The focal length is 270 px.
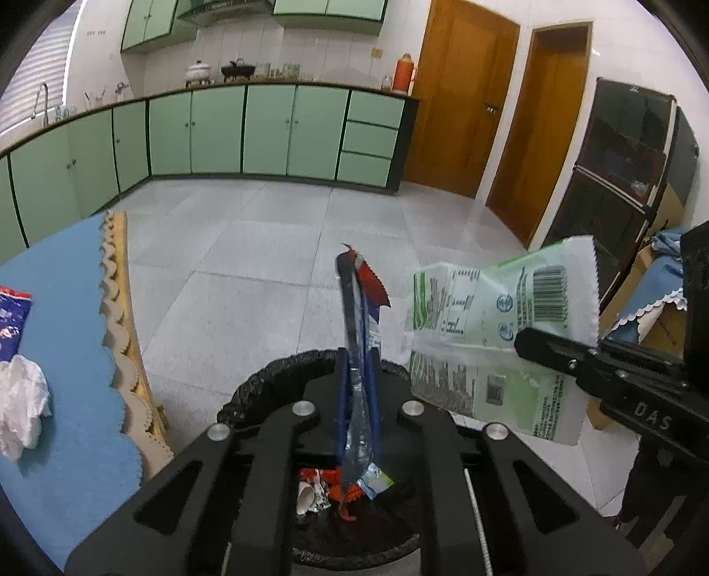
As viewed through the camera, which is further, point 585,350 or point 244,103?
point 244,103

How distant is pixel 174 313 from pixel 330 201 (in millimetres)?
1202

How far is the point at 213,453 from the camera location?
5.4cm

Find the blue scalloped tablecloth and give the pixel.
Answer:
(75,310)

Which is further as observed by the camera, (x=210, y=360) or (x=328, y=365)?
(x=210, y=360)

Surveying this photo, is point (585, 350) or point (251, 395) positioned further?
point (251, 395)

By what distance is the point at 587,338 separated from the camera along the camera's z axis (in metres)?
0.093

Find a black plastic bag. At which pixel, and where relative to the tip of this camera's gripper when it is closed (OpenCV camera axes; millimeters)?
[248, 395], offset (-155, 115, 218)

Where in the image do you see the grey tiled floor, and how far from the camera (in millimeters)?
(266, 248), 1161 millimeters

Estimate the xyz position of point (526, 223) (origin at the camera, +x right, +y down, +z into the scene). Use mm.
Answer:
(1403, -558, 1902)

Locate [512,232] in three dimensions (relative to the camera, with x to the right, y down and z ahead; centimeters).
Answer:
(125.7, -46.6, 192.6)

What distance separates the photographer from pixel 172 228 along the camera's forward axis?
1184 mm

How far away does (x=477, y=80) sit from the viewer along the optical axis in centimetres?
171.0

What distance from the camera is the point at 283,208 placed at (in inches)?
59.18

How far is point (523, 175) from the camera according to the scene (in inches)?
76.08

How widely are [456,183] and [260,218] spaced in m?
1.903

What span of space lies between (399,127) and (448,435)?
6.372 ft

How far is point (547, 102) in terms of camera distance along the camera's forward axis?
1.395 metres

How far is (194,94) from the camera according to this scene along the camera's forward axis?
133.6 cm

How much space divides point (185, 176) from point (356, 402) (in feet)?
7.816
